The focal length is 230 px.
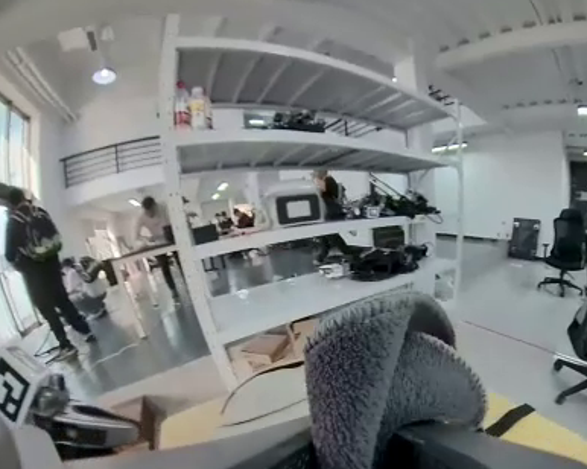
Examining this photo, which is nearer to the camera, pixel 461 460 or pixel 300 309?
pixel 461 460

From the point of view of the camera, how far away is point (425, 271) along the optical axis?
1465 mm

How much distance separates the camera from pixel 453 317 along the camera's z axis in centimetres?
170.2

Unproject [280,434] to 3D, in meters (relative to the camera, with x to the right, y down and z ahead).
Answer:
(-0.010, 0.072, 0.066)

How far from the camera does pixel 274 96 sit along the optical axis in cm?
151.8

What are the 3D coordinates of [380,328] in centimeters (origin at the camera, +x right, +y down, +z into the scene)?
(2.6, 2.8, 6.3)

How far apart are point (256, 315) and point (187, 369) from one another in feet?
2.717

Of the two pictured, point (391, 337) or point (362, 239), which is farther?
point (362, 239)

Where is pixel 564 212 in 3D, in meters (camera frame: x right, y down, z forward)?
(3.617, -0.645, 1.889)

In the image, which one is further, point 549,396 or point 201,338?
point 201,338

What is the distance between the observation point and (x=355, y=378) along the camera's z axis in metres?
0.057

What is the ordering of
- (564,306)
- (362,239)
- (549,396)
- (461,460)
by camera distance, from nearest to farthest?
(461,460) → (549,396) → (564,306) → (362,239)

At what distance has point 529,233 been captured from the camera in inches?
123.43

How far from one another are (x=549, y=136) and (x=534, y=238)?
2.091 metres

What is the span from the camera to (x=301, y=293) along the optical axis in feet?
4.330

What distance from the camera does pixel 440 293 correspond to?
2193 millimetres

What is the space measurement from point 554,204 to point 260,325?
5319 mm

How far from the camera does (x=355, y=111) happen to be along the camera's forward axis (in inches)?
70.86

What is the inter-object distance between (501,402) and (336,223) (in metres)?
1.005

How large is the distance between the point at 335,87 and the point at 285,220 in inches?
35.57

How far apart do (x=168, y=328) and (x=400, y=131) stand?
2.979 meters

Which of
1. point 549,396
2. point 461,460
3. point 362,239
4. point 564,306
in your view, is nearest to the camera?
point 461,460

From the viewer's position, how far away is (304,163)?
1681 mm
